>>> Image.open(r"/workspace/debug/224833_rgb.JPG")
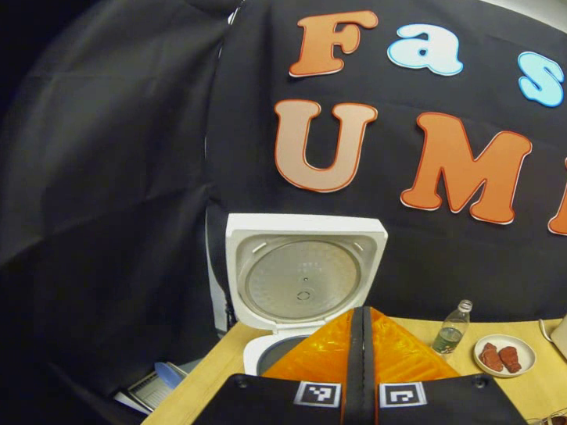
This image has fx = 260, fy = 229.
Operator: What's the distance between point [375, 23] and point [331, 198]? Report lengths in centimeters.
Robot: about 64.8 cm
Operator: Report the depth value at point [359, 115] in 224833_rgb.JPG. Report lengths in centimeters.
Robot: about 59.3 cm
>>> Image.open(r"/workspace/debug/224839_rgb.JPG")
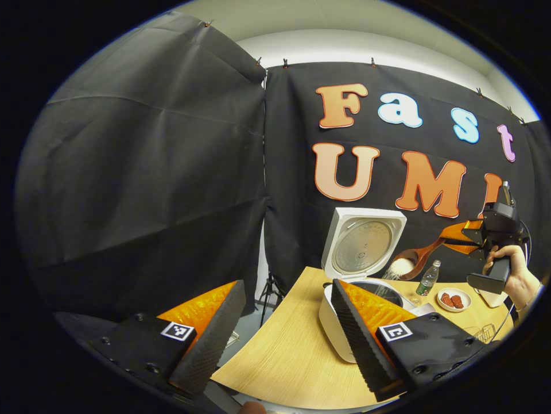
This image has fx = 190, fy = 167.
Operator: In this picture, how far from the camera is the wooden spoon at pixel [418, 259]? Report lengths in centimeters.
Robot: about 28.4 cm
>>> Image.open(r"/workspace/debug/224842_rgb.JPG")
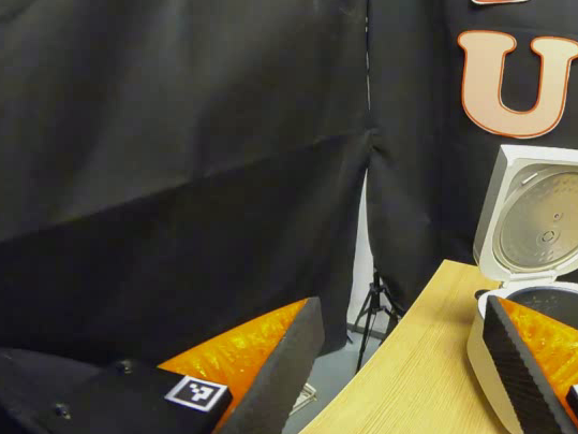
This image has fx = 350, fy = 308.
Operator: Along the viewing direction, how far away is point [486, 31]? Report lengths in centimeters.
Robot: about 60.9 cm
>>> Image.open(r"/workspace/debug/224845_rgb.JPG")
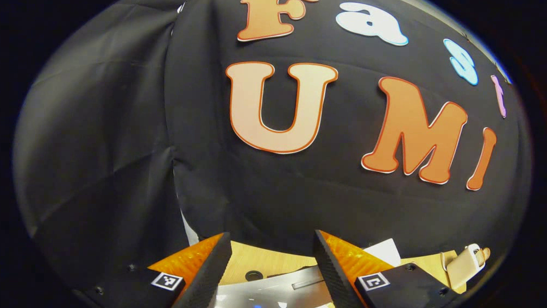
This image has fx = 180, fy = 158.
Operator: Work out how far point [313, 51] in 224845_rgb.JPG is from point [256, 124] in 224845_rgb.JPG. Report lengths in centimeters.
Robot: about 26.6 cm
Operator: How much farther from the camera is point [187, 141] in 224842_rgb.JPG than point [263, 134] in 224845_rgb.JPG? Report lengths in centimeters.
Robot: 8.1 cm
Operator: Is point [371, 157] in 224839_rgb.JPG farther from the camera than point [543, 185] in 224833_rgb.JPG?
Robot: yes
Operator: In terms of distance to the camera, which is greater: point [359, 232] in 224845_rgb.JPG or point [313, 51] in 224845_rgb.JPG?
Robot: point [359, 232] in 224845_rgb.JPG
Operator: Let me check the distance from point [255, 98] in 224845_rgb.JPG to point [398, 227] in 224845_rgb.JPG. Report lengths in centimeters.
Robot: about 62.2 cm
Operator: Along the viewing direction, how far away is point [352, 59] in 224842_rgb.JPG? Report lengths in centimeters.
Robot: about 81.1 cm
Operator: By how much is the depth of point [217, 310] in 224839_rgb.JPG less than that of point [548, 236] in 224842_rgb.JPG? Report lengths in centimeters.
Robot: 27.0 cm
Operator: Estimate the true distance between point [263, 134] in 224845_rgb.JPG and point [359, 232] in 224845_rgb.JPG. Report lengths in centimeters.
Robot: about 44.3 cm
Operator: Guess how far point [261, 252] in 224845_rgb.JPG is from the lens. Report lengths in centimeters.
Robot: about 51.4 cm
